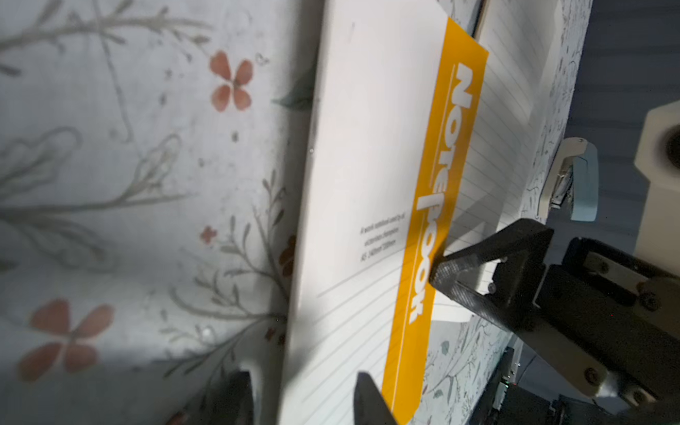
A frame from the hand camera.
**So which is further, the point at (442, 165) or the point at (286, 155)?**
the point at (442, 165)

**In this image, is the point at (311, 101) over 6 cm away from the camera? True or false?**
true

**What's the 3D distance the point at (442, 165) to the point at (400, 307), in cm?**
approx. 6.7 cm

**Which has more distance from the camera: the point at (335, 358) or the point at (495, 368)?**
the point at (495, 368)

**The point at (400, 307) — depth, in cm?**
approx. 17.1 cm

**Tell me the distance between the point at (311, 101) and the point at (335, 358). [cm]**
approx. 8.4 cm

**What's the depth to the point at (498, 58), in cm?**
approx. 20.9 cm

